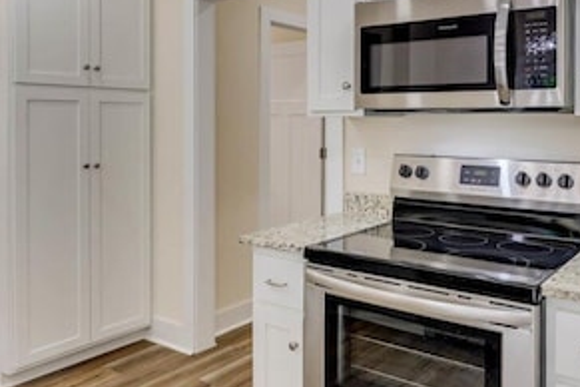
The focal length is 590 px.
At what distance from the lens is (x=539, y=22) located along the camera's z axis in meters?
1.71

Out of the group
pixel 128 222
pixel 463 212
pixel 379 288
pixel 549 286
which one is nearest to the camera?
pixel 549 286

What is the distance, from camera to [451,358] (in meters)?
1.71

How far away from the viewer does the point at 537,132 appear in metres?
2.06

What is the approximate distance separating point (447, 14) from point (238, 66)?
2109 millimetres

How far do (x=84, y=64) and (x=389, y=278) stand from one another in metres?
2.28

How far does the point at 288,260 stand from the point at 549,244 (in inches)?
35.7

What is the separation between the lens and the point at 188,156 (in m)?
3.47

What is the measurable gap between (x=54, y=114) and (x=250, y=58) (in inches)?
50.3

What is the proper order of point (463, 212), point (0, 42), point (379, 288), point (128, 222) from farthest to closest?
point (128, 222) → point (0, 42) → point (463, 212) → point (379, 288)

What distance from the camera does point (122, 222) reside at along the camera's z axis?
3557mm

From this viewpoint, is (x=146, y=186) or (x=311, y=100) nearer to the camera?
(x=311, y=100)

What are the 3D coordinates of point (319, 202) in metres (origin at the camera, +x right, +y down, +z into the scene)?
(0.25, 0.06, 4.65)

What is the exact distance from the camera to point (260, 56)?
3.97 metres

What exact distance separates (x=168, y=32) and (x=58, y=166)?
989 mm

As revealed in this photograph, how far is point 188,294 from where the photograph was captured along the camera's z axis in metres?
3.56

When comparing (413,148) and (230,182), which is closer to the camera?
(413,148)

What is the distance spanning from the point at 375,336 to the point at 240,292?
2.20m

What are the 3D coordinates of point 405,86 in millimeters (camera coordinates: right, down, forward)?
(416, -383, 2039)

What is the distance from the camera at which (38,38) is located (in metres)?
3.08

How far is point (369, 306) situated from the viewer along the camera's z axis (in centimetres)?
186

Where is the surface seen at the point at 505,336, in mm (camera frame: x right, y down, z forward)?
(580, 377, 1560)

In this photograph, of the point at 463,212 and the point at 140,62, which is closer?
the point at 463,212
